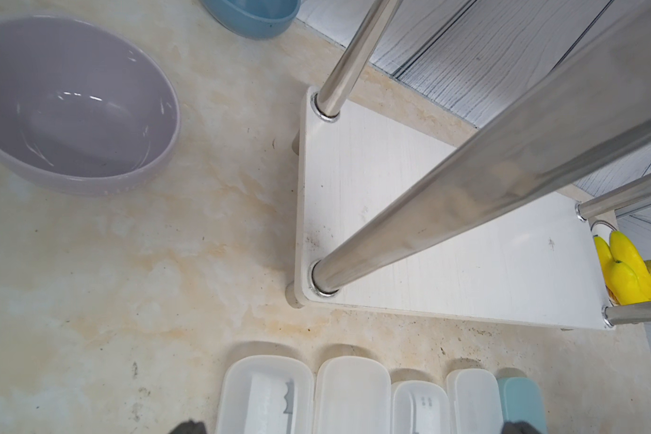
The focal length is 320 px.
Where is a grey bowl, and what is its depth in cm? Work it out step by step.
Pixel: (64, 100)
Edges: (28, 179), (98, 27)
Span in the image = √((98 − 28)² + (179 − 27)²) = 167 px
True span ≈ 11.2 cm
Depth = focal length × true span / span in the image = 320 × 11.2 / 167 = 21.5 cm
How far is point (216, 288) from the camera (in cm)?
27.0
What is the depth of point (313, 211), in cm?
26.4
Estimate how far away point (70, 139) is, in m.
0.235
